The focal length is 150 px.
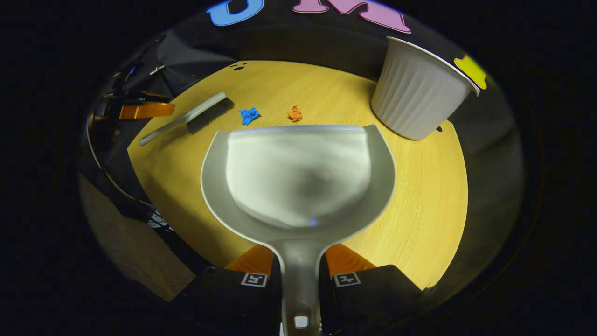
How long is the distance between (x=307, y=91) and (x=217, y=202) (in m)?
0.39

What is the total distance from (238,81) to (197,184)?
0.45 metres

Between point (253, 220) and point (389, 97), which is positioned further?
point (389, 97)

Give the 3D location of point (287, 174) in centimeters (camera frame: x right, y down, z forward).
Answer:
(-1.4, 0.4, 17.8)

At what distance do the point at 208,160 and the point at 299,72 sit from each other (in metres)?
0.50

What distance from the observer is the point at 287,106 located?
1.094 ft

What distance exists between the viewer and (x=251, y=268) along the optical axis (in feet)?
0.27

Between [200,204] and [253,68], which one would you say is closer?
[200,204]

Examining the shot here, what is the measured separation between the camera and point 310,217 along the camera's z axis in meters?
0.16

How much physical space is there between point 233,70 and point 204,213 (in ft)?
2.36

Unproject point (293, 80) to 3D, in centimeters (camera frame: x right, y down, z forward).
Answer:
(-2.0, -33.3, 40.0)

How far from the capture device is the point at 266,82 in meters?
0.41

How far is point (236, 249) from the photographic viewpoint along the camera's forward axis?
7.50 inches

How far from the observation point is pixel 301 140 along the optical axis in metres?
0.18

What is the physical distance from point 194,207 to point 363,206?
0.914 ft

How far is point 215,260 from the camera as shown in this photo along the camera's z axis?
0.583 ft

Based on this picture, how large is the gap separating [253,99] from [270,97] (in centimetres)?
4.9

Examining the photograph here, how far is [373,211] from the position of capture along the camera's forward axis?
0.12 meters

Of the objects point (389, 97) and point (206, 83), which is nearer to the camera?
point (389, 97)

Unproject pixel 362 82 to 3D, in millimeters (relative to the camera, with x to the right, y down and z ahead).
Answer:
(219, -351, 400)

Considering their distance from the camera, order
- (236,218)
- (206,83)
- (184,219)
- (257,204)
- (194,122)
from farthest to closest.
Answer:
(206,83)
(194,122)
(184,219)
(257,204)
(236,218)

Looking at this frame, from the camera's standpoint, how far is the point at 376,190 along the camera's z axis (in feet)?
0.48

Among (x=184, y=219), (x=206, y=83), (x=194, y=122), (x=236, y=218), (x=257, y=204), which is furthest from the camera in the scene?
(x=206, y=83)
